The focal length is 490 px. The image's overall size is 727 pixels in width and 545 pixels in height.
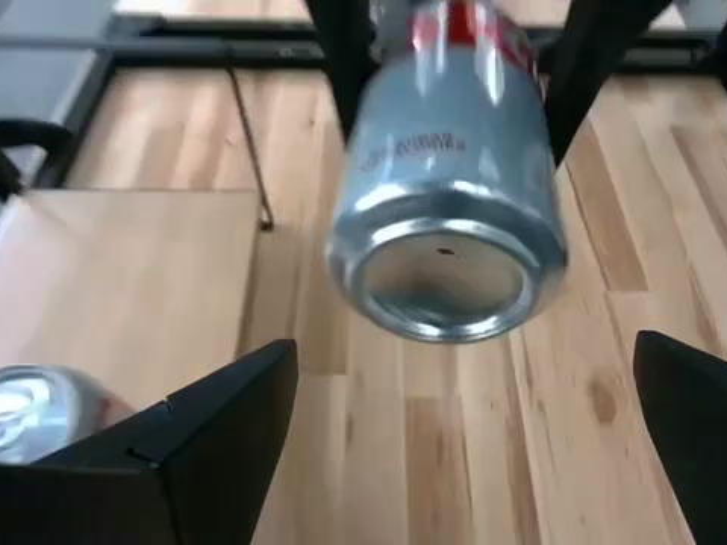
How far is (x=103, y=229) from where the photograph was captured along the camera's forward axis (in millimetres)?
410

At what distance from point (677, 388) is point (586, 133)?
515 millimetres

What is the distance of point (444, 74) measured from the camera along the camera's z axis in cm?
14.2

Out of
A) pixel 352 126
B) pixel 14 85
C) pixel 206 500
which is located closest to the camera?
pixel 206 500

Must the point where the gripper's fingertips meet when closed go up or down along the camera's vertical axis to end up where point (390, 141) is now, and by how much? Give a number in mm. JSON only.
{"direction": "up", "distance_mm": 55}

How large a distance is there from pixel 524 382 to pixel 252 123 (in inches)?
15.29

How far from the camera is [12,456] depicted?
0.194 metres

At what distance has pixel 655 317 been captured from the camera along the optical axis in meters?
0.399

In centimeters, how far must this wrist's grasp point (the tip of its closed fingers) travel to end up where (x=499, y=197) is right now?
4.0

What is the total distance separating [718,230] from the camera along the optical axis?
17.61 inches

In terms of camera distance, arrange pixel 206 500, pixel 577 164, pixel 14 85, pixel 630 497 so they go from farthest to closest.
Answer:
pixel 14 85, pixel 577 164, pixel 630 497, pixel 206 500

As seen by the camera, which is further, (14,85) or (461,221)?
(14,85)

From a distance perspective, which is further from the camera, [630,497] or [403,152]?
[630,497]

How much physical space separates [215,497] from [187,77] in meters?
0.604

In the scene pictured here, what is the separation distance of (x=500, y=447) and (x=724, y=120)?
18.94 inches

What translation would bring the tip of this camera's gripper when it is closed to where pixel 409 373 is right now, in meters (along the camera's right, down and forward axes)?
(0.017, 0.059, 0.275)

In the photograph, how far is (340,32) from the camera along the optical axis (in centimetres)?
15.3

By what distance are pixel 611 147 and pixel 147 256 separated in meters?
0.468

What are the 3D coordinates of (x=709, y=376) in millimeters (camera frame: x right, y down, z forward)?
(57, 17, 75)

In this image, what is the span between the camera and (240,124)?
0.543 metres

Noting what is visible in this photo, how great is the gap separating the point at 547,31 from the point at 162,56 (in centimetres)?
46.1

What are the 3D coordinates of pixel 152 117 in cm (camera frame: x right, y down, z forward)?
(-22.7, -16.8, 55.3)

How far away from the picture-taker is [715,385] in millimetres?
73

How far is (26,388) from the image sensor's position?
0.685ft

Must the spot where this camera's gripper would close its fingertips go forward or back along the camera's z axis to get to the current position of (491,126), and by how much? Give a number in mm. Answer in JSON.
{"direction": "forward", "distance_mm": 21}

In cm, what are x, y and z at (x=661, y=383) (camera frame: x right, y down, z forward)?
(5.6, 2.1, 8.7)

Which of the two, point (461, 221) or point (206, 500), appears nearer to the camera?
point (206, 500)
